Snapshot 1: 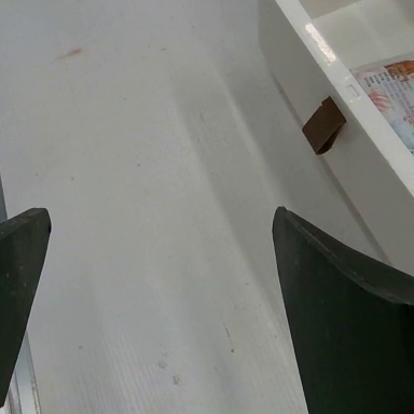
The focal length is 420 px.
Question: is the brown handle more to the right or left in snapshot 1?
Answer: right

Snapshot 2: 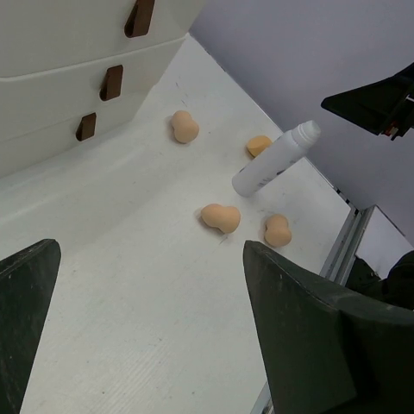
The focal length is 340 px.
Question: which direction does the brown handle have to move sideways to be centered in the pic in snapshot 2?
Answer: right

